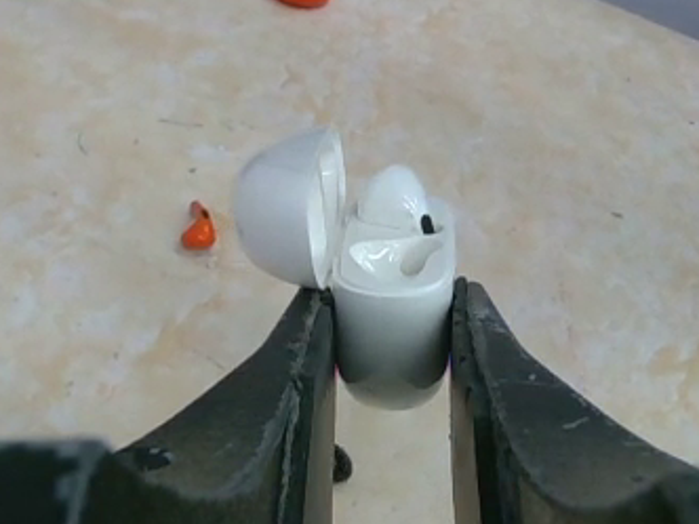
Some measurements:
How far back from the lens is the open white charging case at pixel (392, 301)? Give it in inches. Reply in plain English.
The open white charging case at pixel (392, 301) lies at roughly 5.1 in from the camera.
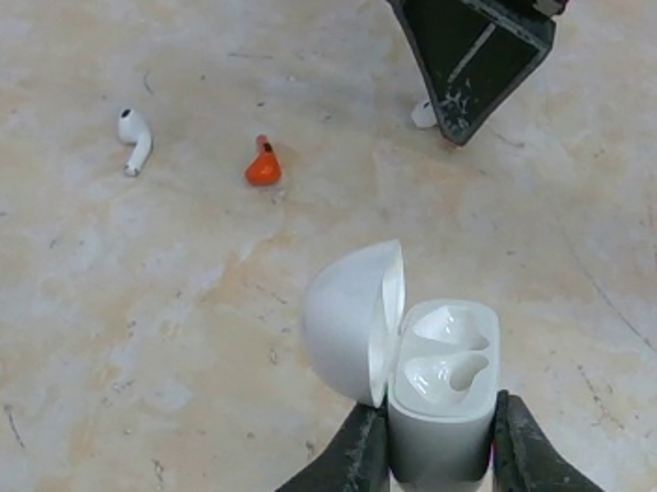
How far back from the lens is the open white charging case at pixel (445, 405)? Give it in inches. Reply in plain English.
The open white charging case at pixel (445, 405) lies at roughly 4.9 in from the camera.
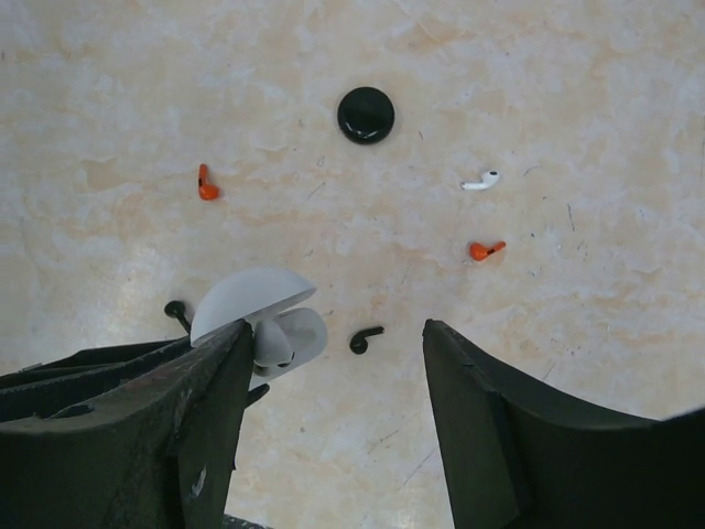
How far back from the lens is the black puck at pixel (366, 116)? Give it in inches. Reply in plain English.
The black puck at pixel (366, 116) lies at roughly 14.2 in from the camera.
